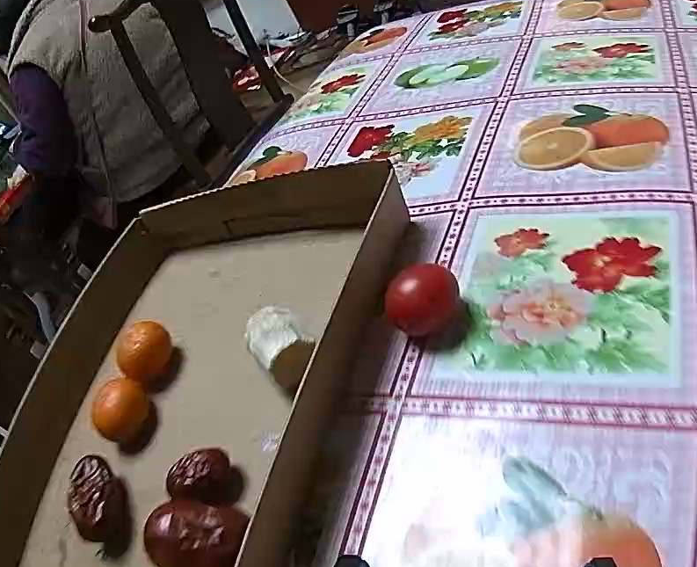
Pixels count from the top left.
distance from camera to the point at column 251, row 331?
24.2 centimetres.
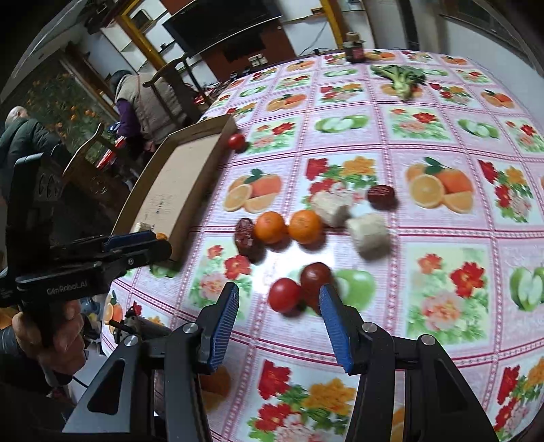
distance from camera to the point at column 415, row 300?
14.7 centimetres.
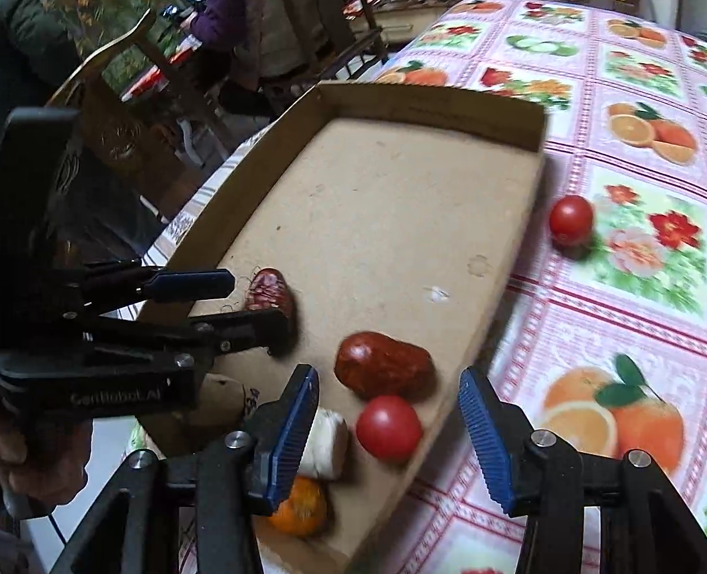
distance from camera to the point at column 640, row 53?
22.5 centimetres.
